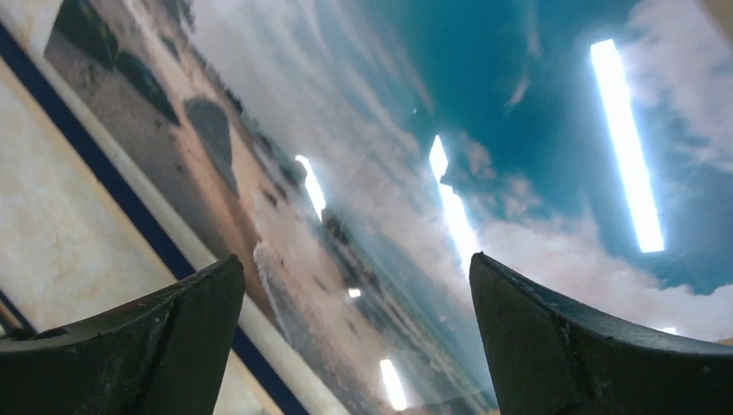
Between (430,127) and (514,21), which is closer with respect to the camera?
(514,21)

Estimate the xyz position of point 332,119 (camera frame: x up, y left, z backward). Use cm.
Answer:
(5.1, 2.0, -21.2)

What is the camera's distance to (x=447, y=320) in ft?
0.766

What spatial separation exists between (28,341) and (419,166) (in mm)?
171

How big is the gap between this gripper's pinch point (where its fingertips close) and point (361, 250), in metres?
0.088

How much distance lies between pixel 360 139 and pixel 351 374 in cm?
17.7

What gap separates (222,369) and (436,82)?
0.156 meters

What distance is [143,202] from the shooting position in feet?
0.962

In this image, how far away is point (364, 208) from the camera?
226 mm

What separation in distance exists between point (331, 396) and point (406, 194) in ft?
0.622

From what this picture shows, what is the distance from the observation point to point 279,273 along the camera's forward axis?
268mm

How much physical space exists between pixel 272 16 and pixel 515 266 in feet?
0.626

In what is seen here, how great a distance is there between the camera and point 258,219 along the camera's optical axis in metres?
0.257

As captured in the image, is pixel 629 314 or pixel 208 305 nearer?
pixel 208 305

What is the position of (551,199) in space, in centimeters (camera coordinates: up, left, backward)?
(0.5, -9.2, -18.6)

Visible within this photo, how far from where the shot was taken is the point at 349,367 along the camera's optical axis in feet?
0.909

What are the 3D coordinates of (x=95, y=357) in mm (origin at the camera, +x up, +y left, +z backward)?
(-26, 47, -65)

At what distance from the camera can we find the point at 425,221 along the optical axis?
0.215 m

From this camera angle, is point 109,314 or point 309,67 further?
point 309,67

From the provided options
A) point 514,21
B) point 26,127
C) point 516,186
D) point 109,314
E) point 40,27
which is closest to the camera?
point 109,314

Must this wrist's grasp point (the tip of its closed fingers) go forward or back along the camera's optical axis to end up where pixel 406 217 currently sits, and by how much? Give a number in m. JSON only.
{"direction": "forward", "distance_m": 0.069}

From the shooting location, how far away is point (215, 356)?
0.118 m

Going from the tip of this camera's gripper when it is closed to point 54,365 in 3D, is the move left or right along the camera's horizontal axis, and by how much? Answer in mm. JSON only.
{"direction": "left", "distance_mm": 43}

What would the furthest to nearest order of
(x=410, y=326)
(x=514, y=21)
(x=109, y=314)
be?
(x=410, y=326) → (x=514, y=21) → (x=109, y=314)

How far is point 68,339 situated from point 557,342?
0.099m

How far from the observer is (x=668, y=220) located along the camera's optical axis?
6.74 inches

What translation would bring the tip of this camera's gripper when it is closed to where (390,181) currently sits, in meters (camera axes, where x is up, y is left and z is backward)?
(0.036, -0.017, -0.064)
